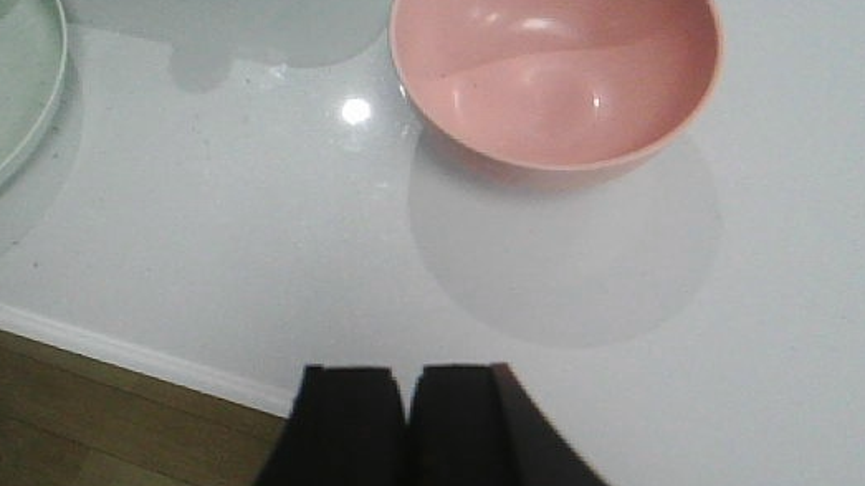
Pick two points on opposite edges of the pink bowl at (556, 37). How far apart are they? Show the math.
Real size ≈ 13.1 cm
Opposite edges: (391, 39), (720, 39)
Apparent size = 720 - 391 = 329 px
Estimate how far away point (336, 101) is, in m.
0.39
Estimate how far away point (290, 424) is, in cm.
9.7
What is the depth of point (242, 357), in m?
0.34
